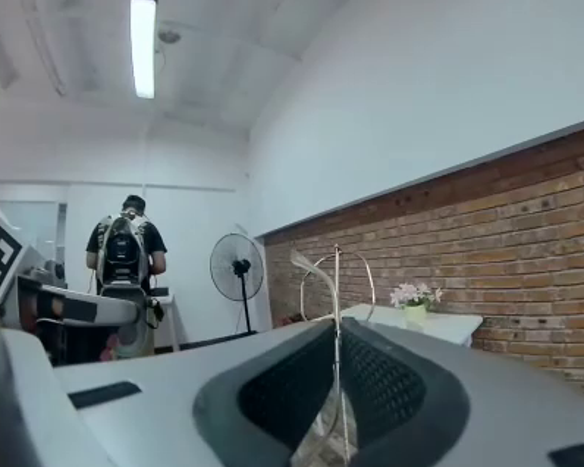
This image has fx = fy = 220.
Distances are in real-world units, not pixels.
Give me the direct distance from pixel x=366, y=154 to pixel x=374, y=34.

0.83 meters

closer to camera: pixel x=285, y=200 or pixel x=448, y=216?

pixel x=448, y=216

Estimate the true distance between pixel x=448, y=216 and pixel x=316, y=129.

1.21 meters

